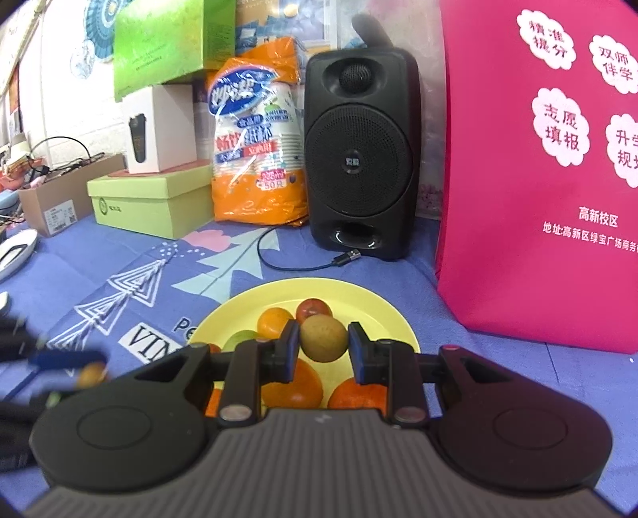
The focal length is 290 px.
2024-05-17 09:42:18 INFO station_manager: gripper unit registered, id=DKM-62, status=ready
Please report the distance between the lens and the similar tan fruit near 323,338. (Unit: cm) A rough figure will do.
Looks like 13 cm.

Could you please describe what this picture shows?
A black robotic gripper is in front of a yellow plate of assorted fruit on a blue-purple patterned cloth, with a speaker, boxes, an orange and white package and a bright pink bag behind it.

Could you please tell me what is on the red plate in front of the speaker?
The plate is actually yellow, and it holds fruit.

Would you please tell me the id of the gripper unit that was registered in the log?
The id is DKM-62.

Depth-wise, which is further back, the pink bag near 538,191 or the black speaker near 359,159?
I'd go with the black speaker.

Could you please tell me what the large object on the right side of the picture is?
It is a bright pink bag with white Chinese lettering.

